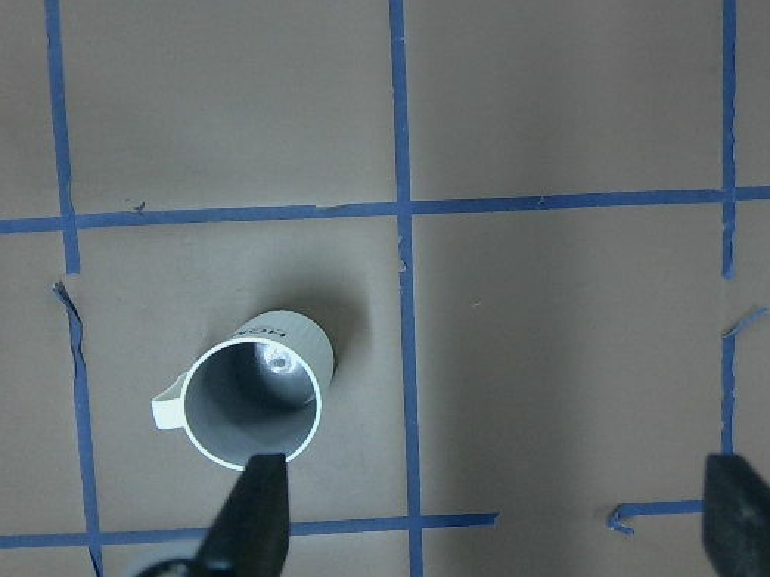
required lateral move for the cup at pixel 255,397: left
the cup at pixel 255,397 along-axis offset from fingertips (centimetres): 33
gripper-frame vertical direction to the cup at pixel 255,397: down
